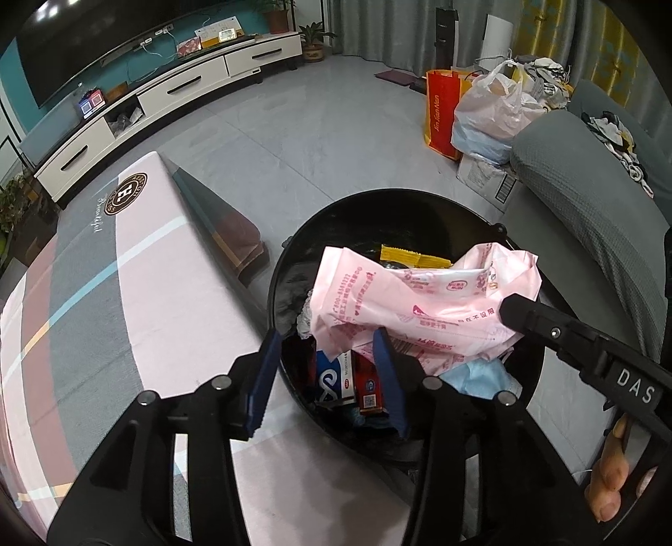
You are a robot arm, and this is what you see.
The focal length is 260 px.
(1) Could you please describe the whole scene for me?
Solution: The photo looks down into a round black bin holding crumpled packaging, beside a table covered with a striped and checked cloth. Behind it is a living area with a grey tiled floor, a long white cabinet below a dark screen, and a grey sofa with bags next to it. Black gripper jaws reach in from the bottom edge, and part of a hand shows at the lower right.
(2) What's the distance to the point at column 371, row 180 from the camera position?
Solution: 32.8 inches
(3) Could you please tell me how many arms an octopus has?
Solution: Eight arms.
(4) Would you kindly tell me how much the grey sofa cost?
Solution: I can't tell its price from the photo.
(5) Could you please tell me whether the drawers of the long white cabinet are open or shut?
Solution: They are shut.
